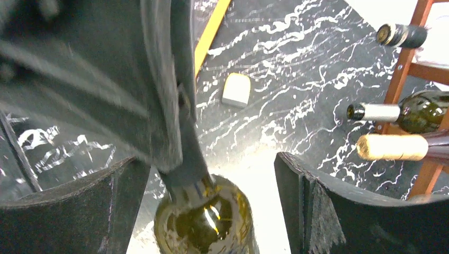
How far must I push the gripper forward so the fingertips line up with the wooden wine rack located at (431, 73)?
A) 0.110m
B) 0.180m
B
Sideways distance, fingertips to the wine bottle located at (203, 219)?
left 0.006m
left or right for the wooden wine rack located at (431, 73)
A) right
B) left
A
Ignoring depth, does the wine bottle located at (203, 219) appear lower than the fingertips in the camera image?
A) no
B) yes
B
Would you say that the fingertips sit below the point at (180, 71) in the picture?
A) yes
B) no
A
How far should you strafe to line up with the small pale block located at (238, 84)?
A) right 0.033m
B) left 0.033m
A
